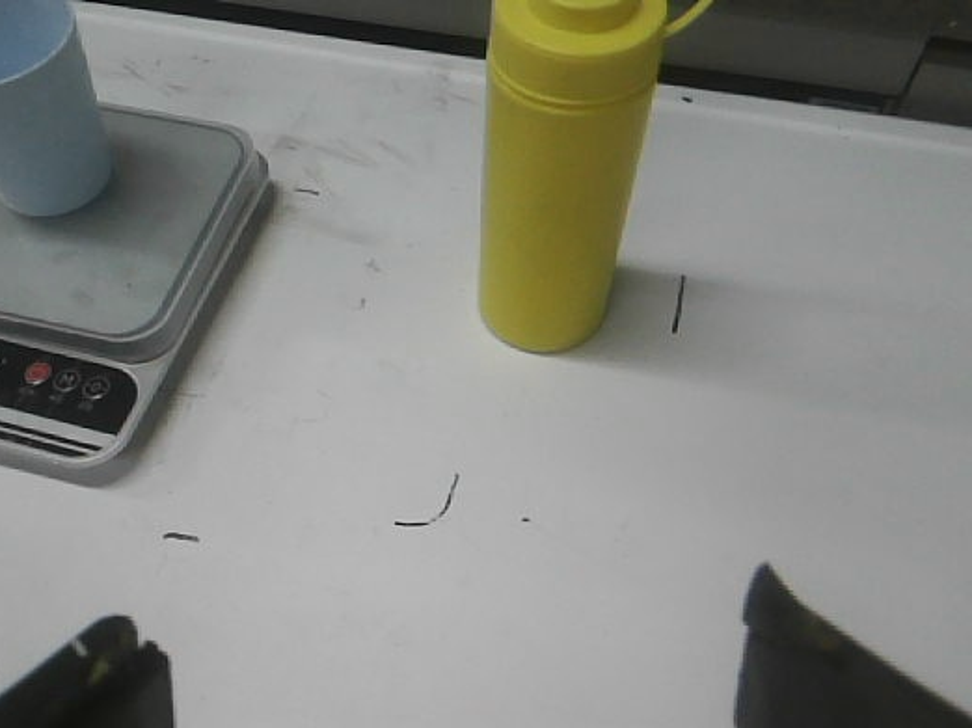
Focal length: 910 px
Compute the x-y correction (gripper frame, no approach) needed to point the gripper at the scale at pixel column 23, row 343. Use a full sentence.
It's 7.6 inches left and 1.7 inches down in the gripper's frame.
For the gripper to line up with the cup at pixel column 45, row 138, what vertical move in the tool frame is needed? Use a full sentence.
In the gripper frame, the vertical correction needed to align with the cup at pixel column 45, row 138 is 1.8 inches up.
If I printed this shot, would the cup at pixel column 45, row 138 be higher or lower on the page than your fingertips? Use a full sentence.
In the shot, the cup at pixel column 45, row 138 appears higher than the fingertips.
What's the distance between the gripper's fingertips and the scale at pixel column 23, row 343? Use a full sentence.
Distance from the claw tips to the scale at pixel column 23, row 343 is estimated at 14.5 inches.
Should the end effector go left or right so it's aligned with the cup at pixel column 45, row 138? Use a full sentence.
In this image, the cup at pixel column 45, row 138 sits on the gripper's left.
